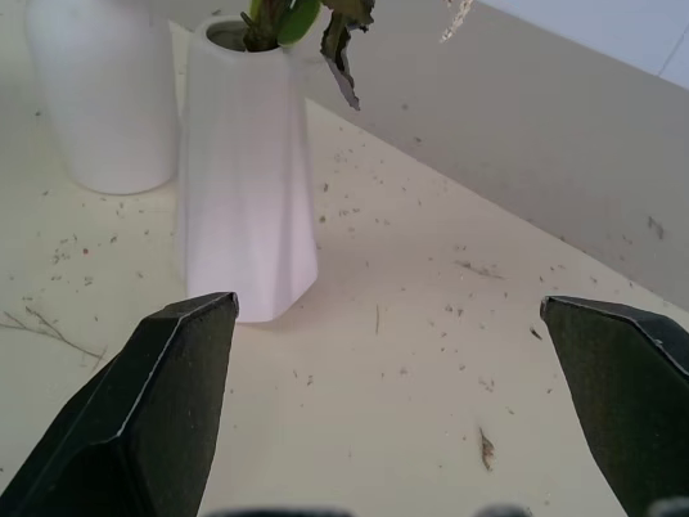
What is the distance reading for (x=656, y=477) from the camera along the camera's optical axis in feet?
0.231

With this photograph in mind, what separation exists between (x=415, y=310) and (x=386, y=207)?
96 mm

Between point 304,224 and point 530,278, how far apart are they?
17.5 cm

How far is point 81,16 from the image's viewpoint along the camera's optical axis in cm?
26.0

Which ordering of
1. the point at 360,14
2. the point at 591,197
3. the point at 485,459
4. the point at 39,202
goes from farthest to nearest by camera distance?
the point at 591,197 > the point at 39,202 > the point at 485,459 > the point at 360,14

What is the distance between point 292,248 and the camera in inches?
10.08

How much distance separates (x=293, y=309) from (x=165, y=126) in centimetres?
14.7

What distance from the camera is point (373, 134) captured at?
443 mm

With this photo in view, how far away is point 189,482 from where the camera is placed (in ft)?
0.246

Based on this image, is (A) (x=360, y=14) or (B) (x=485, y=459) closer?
(A) (x=360, y=14)

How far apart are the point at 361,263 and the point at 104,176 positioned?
0.569ft

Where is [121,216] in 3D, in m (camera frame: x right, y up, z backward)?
(-0.143, 0.027, -0.327)

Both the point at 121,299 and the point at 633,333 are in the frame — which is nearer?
the point at 633,333

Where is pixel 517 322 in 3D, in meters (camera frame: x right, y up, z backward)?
(0.107, -0.039, -0.314)

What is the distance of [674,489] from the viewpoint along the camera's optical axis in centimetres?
6.7

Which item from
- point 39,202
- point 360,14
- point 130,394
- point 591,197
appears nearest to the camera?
point 130,394

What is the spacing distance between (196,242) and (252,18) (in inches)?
4.12

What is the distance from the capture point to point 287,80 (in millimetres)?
202

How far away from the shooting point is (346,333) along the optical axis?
28.9 centimetres

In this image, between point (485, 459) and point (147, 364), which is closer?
point (147, 364)

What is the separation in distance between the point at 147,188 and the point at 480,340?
0.777 ft

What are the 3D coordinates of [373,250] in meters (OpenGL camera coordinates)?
(0.020, 0.006, -0.340)

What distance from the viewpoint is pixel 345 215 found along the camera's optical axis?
1.183 feet
